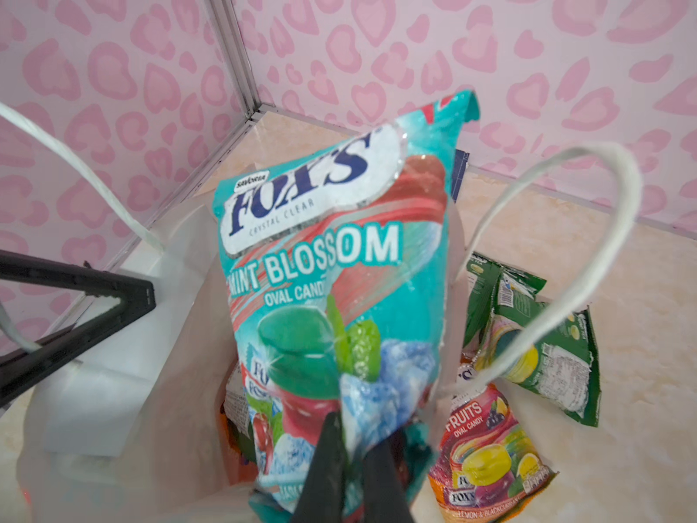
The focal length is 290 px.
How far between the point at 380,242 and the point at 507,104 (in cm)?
51.1

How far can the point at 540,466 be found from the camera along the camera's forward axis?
30.9cm

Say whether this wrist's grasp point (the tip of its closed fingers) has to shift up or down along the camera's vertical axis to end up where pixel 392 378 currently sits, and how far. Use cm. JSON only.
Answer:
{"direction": "up", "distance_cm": 2.2}

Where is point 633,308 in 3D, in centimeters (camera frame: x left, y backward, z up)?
(-40.1, -40.9, -6.1)

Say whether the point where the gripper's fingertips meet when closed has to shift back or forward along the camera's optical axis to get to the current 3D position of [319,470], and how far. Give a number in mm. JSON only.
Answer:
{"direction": "back", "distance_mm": 26}

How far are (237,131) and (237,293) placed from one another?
678 millimetres

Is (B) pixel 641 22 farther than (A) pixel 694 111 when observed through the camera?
No

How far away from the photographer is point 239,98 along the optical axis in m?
0.674

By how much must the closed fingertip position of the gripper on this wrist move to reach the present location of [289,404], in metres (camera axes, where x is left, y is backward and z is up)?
(0.020, -0.009, 0.004)

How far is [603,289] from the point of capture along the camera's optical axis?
0.423 metres

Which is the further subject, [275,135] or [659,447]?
[275,135]

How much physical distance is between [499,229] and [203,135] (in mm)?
610

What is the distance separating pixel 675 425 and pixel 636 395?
0.043 m

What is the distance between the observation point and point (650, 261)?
442 mm

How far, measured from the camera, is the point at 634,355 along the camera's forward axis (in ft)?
1.247

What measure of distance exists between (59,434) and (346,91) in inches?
23.61

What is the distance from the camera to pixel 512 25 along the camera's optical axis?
1.288 ft

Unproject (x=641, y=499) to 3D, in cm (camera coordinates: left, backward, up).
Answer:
(-31.6, -31.2, -23.9)

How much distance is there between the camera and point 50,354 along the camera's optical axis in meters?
0.122

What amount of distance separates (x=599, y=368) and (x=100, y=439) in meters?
0.505

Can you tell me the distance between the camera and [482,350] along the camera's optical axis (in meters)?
0.345

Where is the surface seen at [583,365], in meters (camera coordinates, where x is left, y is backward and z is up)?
(-0.280, -0.345, -0.115)

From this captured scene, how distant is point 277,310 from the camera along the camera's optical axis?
107 mm

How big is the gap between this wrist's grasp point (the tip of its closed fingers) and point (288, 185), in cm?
8.0

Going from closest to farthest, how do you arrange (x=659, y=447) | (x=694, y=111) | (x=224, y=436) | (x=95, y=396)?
1. (x=95, y=396)
2. (x=224, y=436)
3. (x=659, y=447)
4. (x=694, y=111)

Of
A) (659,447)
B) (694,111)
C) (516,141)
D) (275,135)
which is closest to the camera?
(659,447)
